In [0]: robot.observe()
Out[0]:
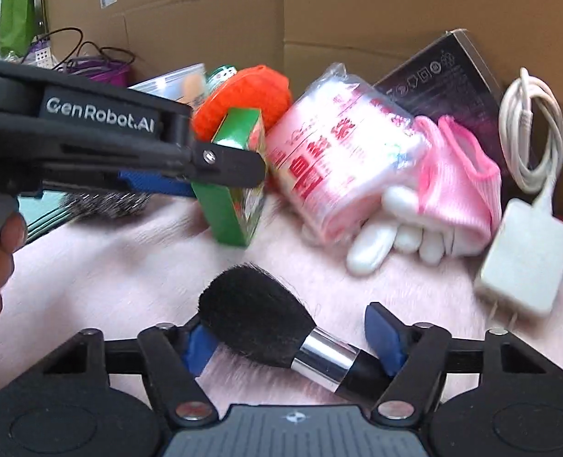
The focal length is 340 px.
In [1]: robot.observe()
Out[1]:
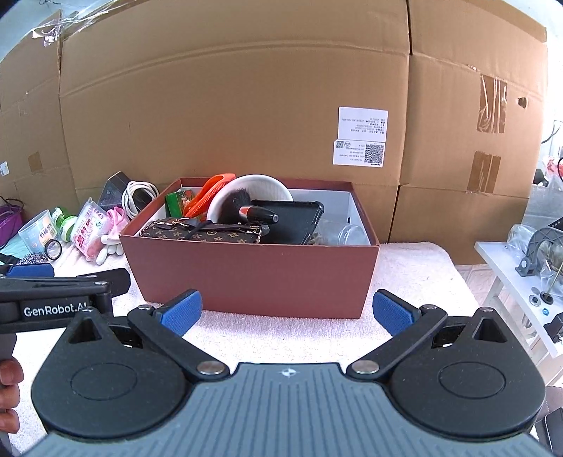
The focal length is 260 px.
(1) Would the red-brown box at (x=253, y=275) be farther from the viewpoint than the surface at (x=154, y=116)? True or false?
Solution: False
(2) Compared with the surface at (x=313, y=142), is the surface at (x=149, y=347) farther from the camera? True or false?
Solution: False
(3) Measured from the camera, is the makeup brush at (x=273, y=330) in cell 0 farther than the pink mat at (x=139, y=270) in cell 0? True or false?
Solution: False
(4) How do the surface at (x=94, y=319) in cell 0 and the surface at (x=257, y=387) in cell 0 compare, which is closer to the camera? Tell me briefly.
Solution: The surface at (x=257, y=387) in cell 0, it seems.
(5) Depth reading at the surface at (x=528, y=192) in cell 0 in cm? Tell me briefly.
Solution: About 17 cm.
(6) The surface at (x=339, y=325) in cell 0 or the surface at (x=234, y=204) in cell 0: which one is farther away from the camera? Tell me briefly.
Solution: the surface at (x=234, y=204) in cell 0
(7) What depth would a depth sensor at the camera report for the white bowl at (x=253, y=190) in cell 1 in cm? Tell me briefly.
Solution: About 38 cm from the camera.
